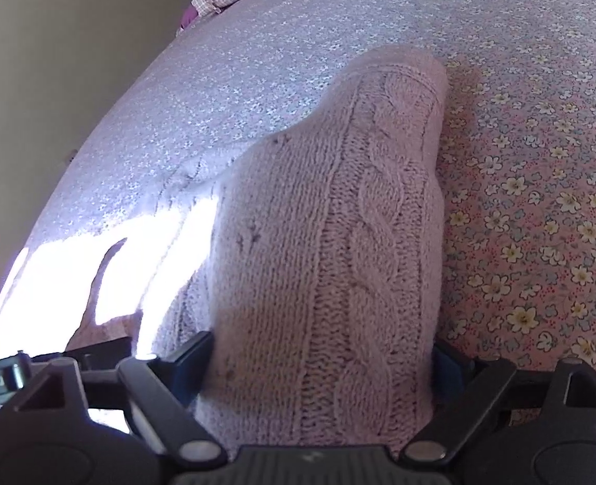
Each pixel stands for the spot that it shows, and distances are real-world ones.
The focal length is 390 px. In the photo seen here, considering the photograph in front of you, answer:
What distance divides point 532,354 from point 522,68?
0.188 meters

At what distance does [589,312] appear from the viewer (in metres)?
0.114

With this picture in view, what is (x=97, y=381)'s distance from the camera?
82 millimetres

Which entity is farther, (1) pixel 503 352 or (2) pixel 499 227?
(2) pixel 499 227

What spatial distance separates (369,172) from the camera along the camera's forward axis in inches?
5.09

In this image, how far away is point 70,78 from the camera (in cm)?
152.0

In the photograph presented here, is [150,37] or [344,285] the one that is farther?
[150,37]

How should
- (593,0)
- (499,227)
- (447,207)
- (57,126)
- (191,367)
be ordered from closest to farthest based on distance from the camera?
1. (191,367)
2. (499,227)
3. (447,207)
4. (593,0)
5. (57,126)

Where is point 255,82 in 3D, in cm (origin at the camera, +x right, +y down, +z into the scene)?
(-4.7, -17.3, 39.2)

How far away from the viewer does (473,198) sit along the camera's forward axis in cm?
17.4

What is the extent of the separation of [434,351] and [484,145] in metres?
0.129

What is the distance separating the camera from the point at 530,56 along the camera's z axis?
0.206m

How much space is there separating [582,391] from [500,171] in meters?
0.134

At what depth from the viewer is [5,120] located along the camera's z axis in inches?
49.64

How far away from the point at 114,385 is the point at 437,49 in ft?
0.995

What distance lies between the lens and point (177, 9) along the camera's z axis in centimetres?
201.9

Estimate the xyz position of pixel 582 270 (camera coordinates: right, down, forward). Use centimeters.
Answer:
(11.5, 1.1, 12.5)

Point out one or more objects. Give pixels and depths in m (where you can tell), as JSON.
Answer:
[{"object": "pale pink cable-knit sweater", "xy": [334, 238]}, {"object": "wall", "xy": [23, 56], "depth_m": 1.286}, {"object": "flowered bedsheet", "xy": [593, 186], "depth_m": 0.139}]
